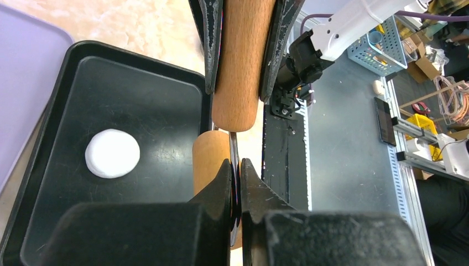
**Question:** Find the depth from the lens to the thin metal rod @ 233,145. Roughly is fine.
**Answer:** ~0.15 m

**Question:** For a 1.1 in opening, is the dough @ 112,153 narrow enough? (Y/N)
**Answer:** N

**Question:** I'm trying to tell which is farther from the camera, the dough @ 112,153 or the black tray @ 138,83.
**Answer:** the black tray

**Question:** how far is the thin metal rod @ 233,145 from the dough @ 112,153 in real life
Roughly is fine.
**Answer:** ~0.25 m

